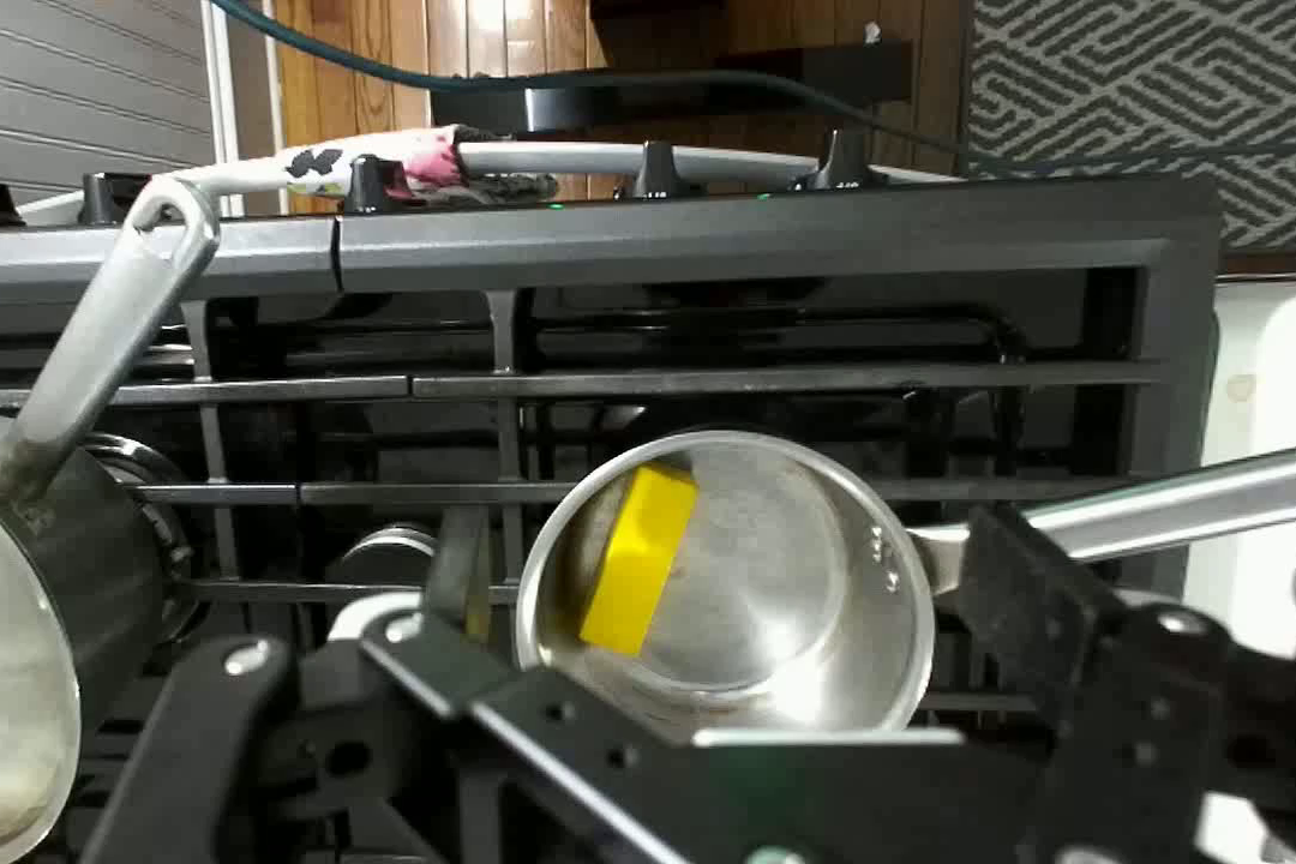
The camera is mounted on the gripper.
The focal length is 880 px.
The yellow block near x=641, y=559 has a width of 1.2 inches.
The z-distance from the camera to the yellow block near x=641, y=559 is 14.9 inches.
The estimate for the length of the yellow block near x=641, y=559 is 3.4 inches.
